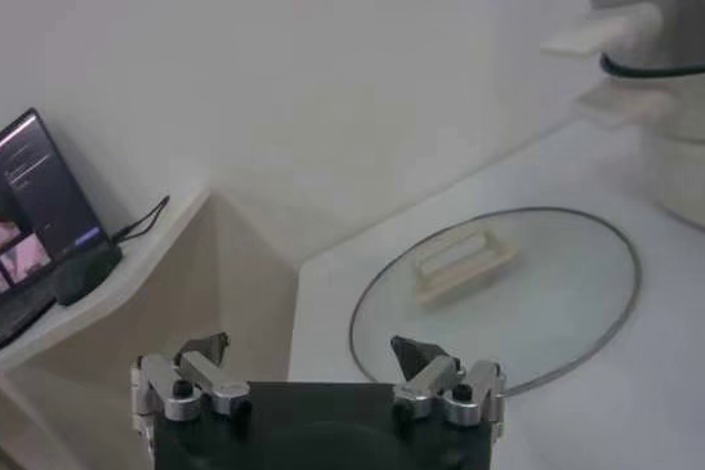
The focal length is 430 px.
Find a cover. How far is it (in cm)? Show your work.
Pixel: (550, 296)
Edges: (349, 353), (638, 258)
Apparent span = √((638 - 349)² + (353 - 258)²) = 304 px
Actual span ≈ 27.6 cm
Distance from the camera = focal length × actual span / apparent span = 430 × 27.6 / 304 = 39.0 cm
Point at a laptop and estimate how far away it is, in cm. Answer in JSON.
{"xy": [3, 213], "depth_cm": 72.9}
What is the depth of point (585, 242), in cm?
40.4
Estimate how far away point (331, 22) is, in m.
0.596
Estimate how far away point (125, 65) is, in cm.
64.7
